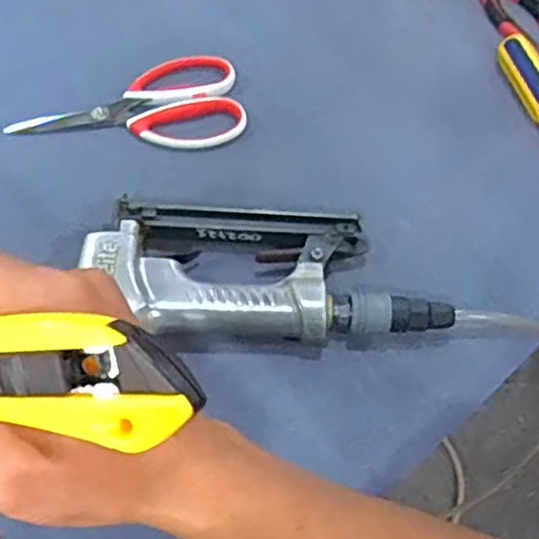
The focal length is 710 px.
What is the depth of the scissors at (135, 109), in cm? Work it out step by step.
Edge pixels: (4, 128), (247, 126)
Physical size across the view ≈ 20.1 cm
Size in the image = sqrt((247 - 4)^2 + (128 - 126)^2) = 243 px
Distance = focal length * physical size / size in the image = 710 * 20.1 / 243 = 58.7 cm
